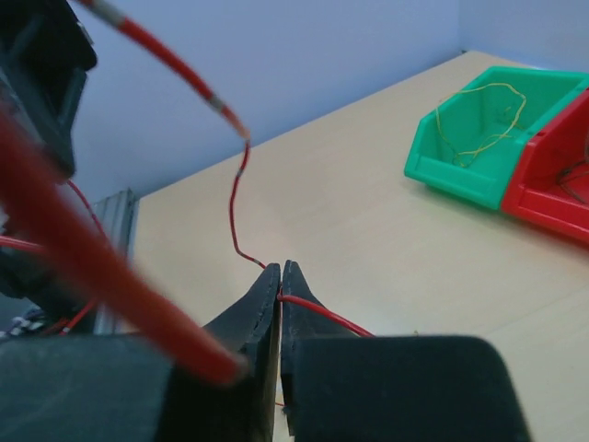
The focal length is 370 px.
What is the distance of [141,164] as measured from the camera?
707mm

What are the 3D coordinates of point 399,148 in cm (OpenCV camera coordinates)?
(15.2, -11.0, 53.2)

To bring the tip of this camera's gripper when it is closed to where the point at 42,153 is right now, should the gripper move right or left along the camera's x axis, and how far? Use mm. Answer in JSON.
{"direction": "left", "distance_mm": 64}

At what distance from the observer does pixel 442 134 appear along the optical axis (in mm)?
437

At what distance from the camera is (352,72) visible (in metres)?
0.71

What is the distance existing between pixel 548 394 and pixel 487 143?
32.1cm

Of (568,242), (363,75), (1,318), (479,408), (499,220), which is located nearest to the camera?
(479,408)

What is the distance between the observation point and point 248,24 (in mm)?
621

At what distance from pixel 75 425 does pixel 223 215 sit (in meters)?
0.53

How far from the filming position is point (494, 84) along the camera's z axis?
0.42 metres

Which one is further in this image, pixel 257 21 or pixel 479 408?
pixel 257 21

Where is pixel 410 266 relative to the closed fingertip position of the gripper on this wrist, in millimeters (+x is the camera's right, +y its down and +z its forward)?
(123, 25, 223)

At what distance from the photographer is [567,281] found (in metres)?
0.31

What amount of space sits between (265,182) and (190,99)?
9.13 inches

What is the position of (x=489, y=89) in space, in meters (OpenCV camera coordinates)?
(0.244, -0.169, 0.455)

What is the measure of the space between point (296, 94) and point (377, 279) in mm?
463

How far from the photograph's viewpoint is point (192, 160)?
729 mm

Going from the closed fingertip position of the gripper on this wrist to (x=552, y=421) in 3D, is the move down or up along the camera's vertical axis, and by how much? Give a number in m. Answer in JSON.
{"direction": "down", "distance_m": 0.113}

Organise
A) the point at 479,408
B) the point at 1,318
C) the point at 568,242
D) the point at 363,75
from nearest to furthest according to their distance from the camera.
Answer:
the point at 479,408, the point at 568,242, the point at 1,318, the point at 363,75

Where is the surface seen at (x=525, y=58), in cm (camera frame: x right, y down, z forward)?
(38.5, -27.6, 60.1)

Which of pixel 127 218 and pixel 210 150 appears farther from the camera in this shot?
pixel 210 150

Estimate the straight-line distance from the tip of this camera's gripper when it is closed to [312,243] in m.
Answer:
0.30

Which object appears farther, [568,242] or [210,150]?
[210,150]

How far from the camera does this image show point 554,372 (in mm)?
262

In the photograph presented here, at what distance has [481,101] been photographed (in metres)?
0.46

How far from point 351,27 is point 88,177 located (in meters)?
0.57

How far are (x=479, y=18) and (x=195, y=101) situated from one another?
1.794 ft
